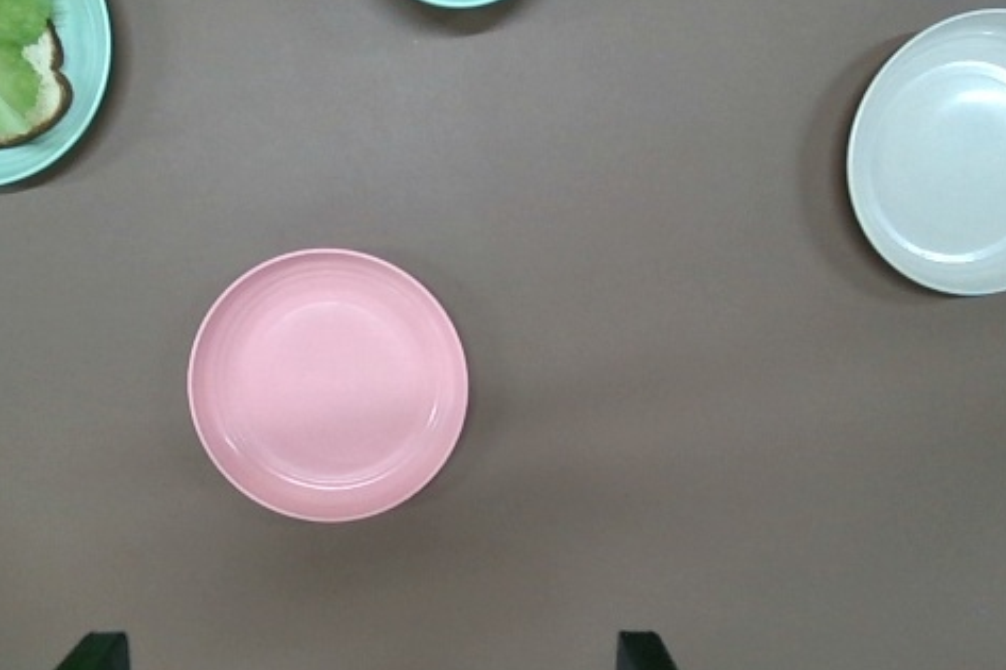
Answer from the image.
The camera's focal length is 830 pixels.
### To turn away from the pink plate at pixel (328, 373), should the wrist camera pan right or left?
right

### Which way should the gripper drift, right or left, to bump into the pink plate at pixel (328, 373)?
left

